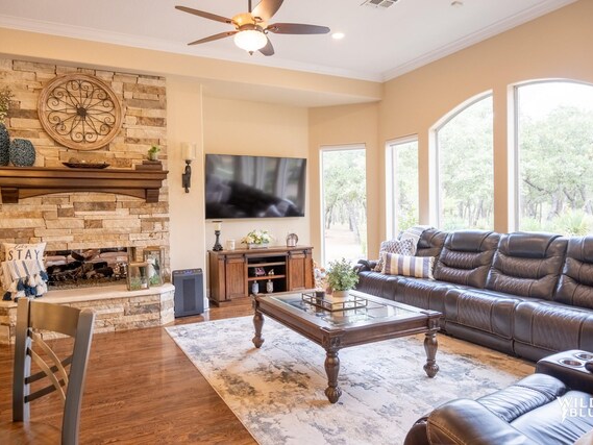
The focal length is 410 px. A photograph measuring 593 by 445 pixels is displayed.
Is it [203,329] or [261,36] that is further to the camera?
[203,329]

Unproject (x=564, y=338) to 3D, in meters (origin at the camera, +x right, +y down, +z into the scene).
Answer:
(1.95, 0.84, 3.01)

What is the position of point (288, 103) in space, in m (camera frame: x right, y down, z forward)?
(-0.14, -1.95, 6.79)

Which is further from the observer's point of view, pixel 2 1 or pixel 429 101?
pixel 429 101

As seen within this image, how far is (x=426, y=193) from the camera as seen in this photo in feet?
19.3

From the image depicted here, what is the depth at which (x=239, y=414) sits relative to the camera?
8.82 ft

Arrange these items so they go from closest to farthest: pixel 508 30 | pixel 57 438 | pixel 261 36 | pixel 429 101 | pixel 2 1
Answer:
1. pixel 57 438
2. pixel 261 36
3. pixel 2 1
4. pixel 508 30
5. pixel 429 101

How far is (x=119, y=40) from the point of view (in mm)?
4836

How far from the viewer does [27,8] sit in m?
4.15

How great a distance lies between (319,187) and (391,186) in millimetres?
1214

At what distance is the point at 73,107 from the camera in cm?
487

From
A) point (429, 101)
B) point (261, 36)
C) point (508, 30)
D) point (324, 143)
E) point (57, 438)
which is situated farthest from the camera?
point (324, 143)

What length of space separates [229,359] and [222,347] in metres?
0.34

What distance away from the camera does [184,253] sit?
5.53 metres

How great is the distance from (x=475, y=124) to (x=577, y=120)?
1.24 m

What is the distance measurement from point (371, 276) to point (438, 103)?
8.41ft

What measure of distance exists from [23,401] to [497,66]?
5.34 metres

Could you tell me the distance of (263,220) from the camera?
22.3 ft

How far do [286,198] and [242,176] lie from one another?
849 mm

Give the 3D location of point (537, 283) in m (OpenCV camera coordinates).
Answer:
(2.18, 0.56, 3.75)

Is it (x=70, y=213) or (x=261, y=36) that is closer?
(x=261, y=36)

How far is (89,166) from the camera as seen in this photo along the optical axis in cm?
474

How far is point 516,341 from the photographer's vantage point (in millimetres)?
3394
